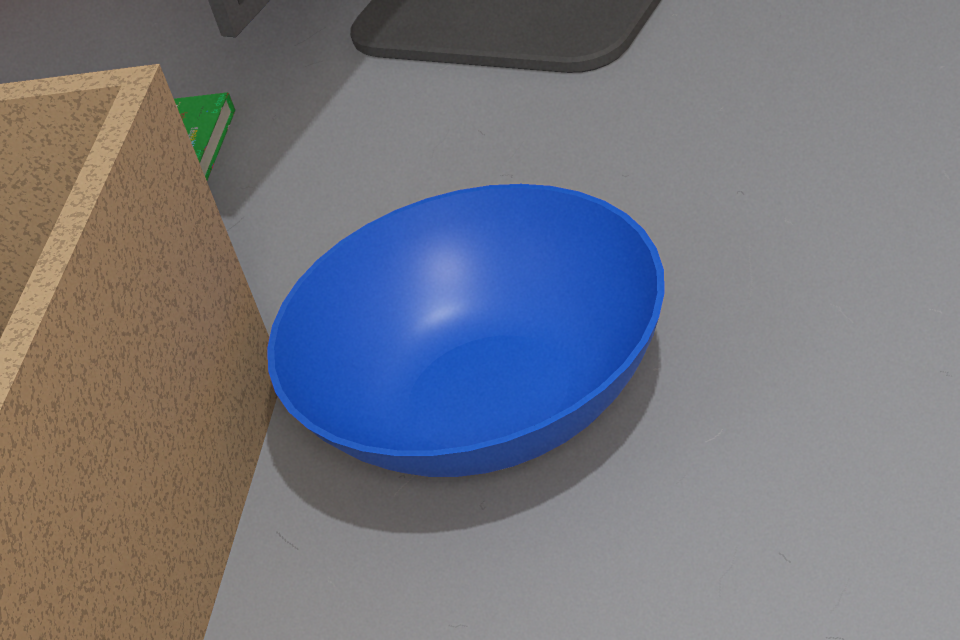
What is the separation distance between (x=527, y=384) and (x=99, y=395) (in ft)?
0.67

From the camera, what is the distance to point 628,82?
3.130 ft

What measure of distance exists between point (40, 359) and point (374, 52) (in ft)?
1.47

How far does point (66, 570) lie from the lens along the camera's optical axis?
622 mm

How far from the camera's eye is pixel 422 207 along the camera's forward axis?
2.712ft

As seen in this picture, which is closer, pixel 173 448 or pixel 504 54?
pixel 173 448

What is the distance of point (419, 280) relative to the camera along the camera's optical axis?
32.69 inches

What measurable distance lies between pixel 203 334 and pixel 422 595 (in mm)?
140

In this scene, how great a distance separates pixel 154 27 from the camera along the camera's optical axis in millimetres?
1115

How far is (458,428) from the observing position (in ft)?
2.56

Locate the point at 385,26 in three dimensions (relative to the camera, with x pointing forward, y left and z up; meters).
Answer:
(1.033, 0.053, 0.164)

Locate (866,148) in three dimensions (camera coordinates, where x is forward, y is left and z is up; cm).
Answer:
(86.7, -18.2, 8.1)

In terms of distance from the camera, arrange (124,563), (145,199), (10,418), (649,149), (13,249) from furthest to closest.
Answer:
(649,149), (13,249), (145,199), (124,563), (10,418)

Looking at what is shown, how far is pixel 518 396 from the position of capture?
2.578ft

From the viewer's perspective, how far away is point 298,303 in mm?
798

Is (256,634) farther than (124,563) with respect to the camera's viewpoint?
Yes

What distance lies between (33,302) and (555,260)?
10.48 inches
